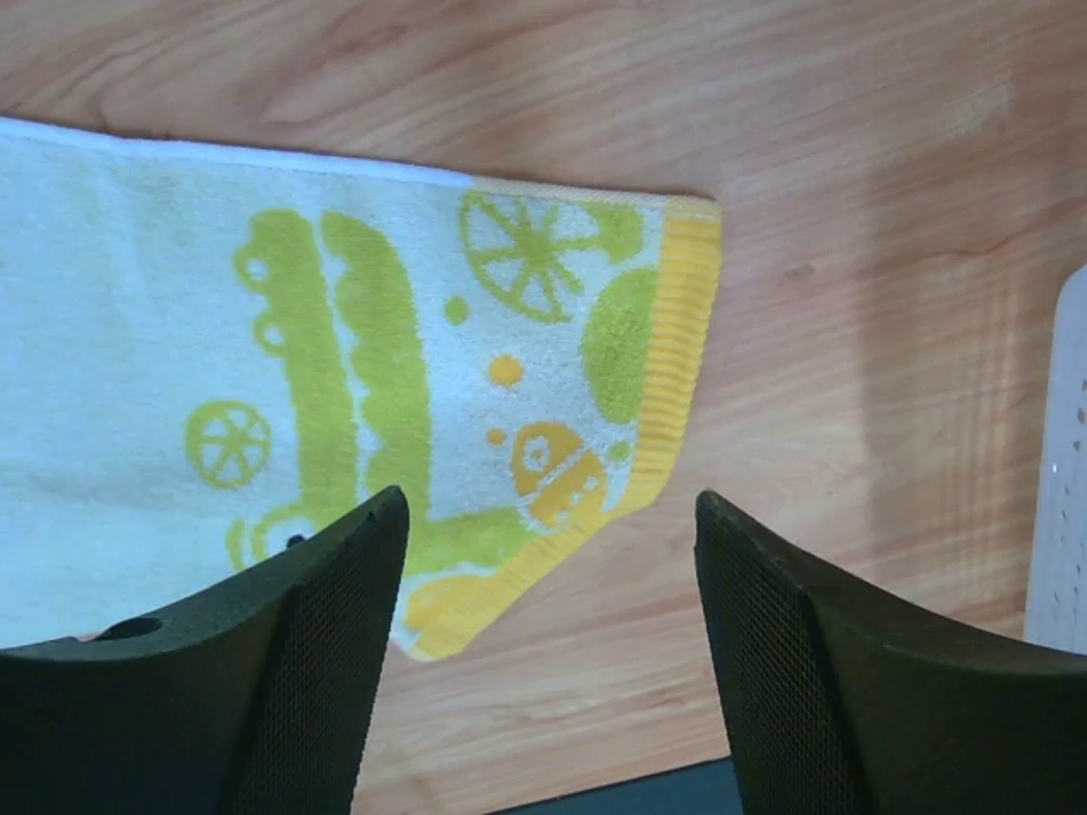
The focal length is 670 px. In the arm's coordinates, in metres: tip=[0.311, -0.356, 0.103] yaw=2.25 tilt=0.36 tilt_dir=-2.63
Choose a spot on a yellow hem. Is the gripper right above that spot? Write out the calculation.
Yellow hem: pixel (685, 289)
Spot straight below the gripper: (537, 353)
Error right in the image ≈ 0.047 m
Error up in the image ≈ 0.023 m
Image right, in the arm's axes = (cos(yaw), sin(yaw)) = (cos(2.25), sin(2.25)) = (-0.628, 0.778)
Image up, in the arm's axes = (-sin(yaw), cos(yaw)) = (-0.778, -0.628)
Move = error right × image right + error up × image up = 0.047 × (-0.628, 0.778) + 0.023 × (-0.778, -0.628) = (-0.047, 0.022) m
New position = tip + move = (0.311, -0.356) + (-0.047, 0.022) = (0.264, -0.334) m
Length of the move = √((-0.047)² + 0.022²) = 0.052 m
Lined up (within 0.02 m)? 0.052 ≥ 0.02, so no
